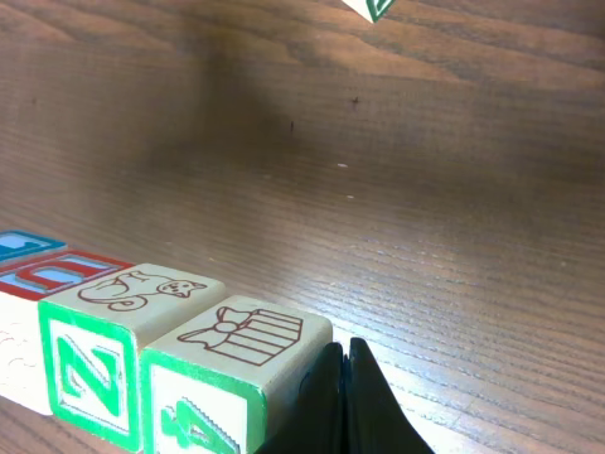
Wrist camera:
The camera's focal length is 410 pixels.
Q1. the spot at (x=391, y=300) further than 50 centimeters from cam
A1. No.

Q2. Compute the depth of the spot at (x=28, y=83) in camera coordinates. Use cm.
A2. 30.5 centimeters.

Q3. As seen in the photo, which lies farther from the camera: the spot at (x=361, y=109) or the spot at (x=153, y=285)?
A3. The spot at (x=361, y=109).

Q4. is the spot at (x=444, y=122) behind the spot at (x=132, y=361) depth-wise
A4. Yes.

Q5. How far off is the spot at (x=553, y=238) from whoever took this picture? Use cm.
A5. 18.0 centimeters.

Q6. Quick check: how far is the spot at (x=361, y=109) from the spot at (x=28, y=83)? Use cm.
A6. 24.6 centimeters.

